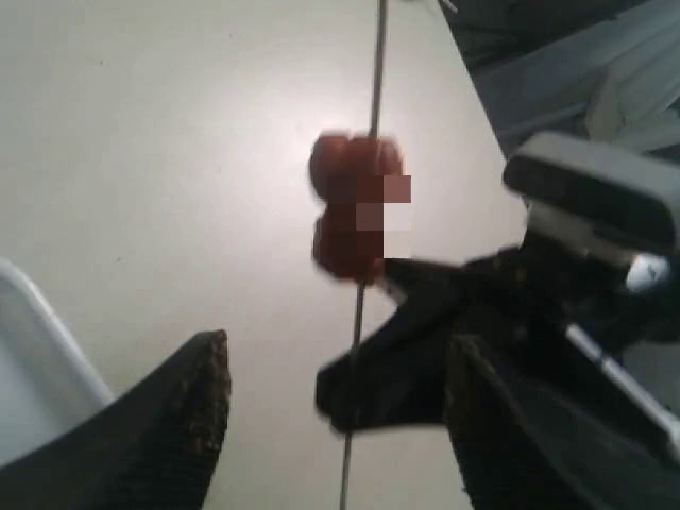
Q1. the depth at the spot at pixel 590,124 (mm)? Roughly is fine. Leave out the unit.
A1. 1468

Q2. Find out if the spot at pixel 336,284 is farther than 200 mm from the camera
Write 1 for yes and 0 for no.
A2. 1

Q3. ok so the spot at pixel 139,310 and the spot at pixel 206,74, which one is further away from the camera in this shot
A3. spot at pixel 206,74

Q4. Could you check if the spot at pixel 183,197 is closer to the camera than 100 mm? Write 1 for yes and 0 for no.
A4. 0

